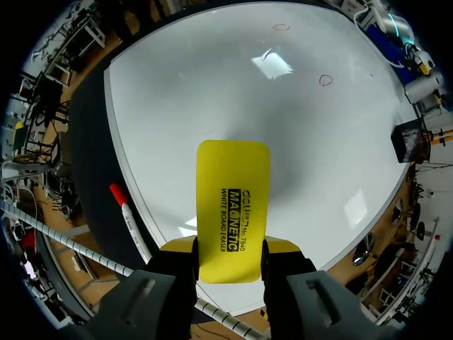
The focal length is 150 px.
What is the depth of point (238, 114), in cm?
17.9
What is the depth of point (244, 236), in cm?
8.7
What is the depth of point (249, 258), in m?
0.09
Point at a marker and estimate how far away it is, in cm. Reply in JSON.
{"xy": [120, 197], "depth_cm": 17.6}
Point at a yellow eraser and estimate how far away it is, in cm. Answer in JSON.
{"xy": [233, 170], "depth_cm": 8.9}
